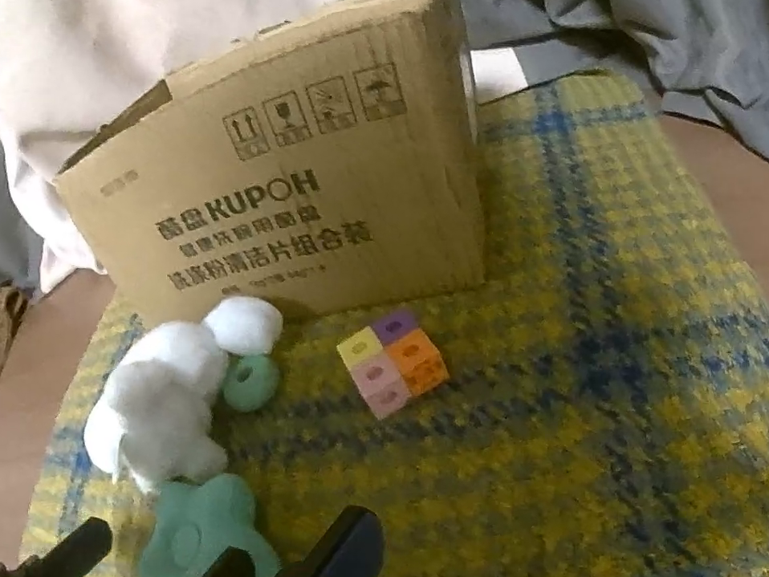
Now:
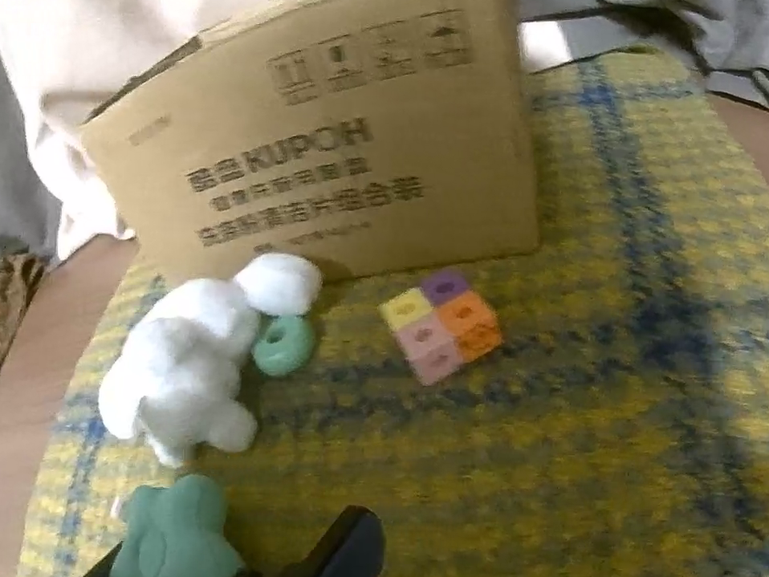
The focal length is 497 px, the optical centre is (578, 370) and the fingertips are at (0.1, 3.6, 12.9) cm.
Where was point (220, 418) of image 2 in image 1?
[195, 453]
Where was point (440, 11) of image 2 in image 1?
[374, 66]
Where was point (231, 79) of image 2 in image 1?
[190, 135]
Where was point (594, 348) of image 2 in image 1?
[534, 380]
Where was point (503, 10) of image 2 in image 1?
[433, 61]
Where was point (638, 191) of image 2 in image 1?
[584, 220]
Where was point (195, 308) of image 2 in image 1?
[169, 351]
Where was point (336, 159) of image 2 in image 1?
[290, 207]
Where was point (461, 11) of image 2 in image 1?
[394, 65]
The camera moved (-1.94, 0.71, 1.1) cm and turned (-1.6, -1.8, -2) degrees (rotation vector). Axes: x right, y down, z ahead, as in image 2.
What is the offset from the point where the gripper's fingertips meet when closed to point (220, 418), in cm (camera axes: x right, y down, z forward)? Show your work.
Match in image 1: (195, 453)
Lens distortion: too large to triangulate
Depth ~ 17.4 cm
Right of the camera ~ -15.6 cm
Down from the camera ~ 2.1 cm
From the fingertips = (right, down, depth) - fingertips = (-15.6, 2.1, 17.4) - (0.1, 3.6, 12.9) = (-15.7, -1.5, 4.5) cm
Between the fingers? no
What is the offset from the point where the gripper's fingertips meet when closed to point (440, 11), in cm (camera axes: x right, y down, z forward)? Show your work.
Match in image 1: (374, 66)
Lens distortion: too large to triangulate
Depth ~ 13.9 cm
Right of the camera ~ -5.0 cm
Down from the camera ~ -12.9 cm
From the fingertips = (right, down, depth) - fingertips = (-5.0, -12.9, 13.9) - (0.1, 3.6, 12.9) = (-5.1, -16.5, 1.0) cm
Between the fingers? no
